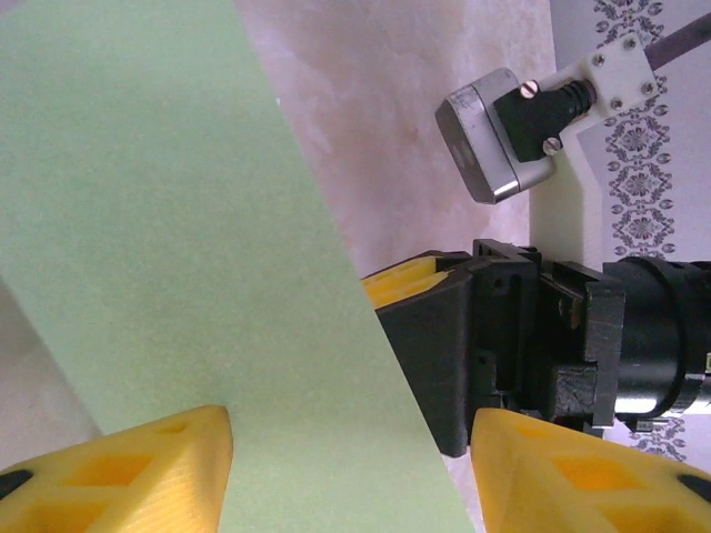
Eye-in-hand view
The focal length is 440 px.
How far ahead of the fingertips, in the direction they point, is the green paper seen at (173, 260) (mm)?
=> The green paper seen at (173, 260): 10 millimeters.
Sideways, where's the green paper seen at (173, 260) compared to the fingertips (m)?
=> Maybe 0.036 meters to the left.
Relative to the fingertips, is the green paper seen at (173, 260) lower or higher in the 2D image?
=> In the 2D image, the green paper seen at (173, 260) appears higher than the fingertips.
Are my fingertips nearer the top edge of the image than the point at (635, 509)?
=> Yes.
